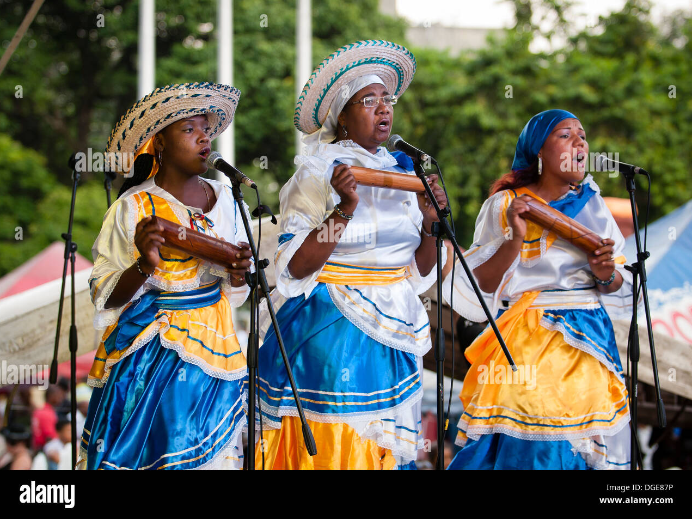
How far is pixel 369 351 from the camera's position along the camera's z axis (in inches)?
128

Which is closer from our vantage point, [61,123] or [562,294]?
[562,294]

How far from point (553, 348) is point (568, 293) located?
0.93ft

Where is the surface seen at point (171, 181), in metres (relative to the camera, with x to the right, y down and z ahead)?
(-0.80, -0.36, 3.50)

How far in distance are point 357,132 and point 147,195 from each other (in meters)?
0.99

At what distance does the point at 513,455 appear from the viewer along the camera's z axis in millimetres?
3467

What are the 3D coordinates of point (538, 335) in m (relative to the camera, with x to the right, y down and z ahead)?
(0.91, 0.36, 3.61)

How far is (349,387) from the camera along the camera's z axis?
3.17m

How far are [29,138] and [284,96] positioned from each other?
702 centimetres

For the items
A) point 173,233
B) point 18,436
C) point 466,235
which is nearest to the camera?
point 173,233

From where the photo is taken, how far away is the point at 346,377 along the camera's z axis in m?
3.17

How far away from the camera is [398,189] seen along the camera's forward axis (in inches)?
132

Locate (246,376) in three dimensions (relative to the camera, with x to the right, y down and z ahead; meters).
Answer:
(-0.45, 0.52, 3.42)

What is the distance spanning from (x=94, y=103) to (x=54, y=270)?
1088 centimetres

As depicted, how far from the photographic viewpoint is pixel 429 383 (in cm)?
994

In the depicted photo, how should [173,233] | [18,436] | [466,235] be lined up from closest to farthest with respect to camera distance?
[173,233]
[18,436]
[466,235]

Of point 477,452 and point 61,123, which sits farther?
point 61,123

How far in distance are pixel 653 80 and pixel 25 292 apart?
1643cm

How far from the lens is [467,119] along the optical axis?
1709 centimetres

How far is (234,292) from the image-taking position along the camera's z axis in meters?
3.63

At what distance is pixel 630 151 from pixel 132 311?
52.3 ft

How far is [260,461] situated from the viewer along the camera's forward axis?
322 centimetres

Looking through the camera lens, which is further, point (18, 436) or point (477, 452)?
point (18, 436)
